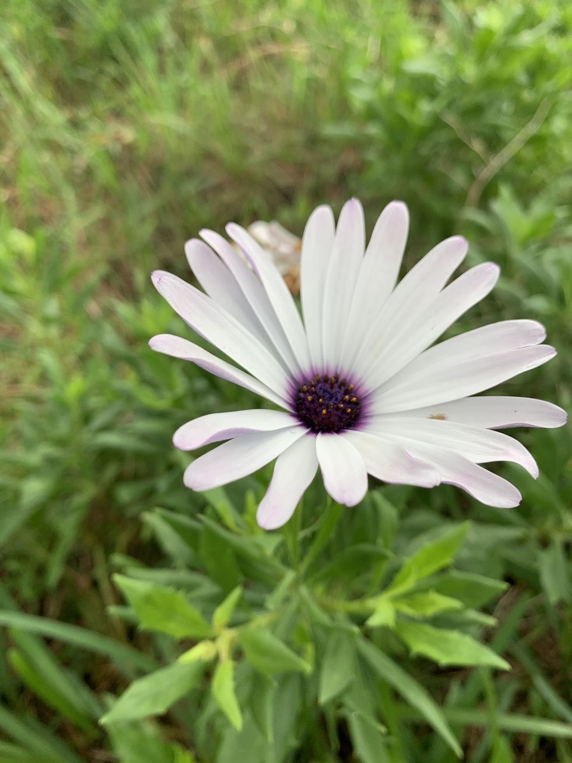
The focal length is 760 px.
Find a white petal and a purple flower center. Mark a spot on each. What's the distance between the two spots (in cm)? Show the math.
White petal: pixel (455, 379), depth ≈ 10.8 cm
Purple flower center: pixel (326, 403), depth ≈ 11.7 cm
Gap in the image plane ≈ 1.8 cm
Depth gap = 11.7 − 10.8 = 0.9 cm
Distance = √(gap in the image plane² + depth gap²) = √(1.8² + 0.9²) = 2.0 cm
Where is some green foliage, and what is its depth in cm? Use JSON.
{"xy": [155, 692], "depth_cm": 12.0}
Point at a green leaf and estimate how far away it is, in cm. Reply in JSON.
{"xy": [410, 691], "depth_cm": 13.2}
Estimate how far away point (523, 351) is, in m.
0.102
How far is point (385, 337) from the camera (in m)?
0.119
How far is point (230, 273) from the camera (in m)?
0.112
